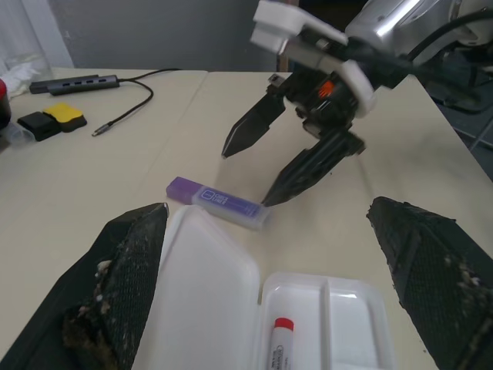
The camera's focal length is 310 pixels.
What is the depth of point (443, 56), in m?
0.23
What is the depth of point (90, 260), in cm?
6.5
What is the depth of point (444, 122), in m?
0.41
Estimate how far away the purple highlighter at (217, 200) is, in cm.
31.0
